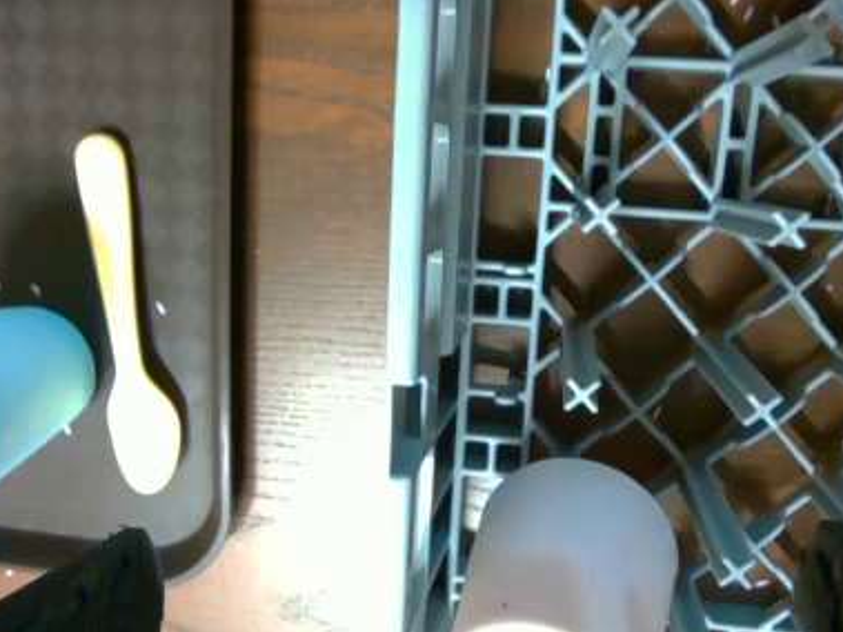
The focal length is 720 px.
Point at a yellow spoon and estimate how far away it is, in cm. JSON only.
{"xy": [145, 423], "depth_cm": 32.9}
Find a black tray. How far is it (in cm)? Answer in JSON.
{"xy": [76, 41], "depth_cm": 30.4}
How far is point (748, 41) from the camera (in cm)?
27.4
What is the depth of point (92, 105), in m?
0.309
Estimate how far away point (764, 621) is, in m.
0.308
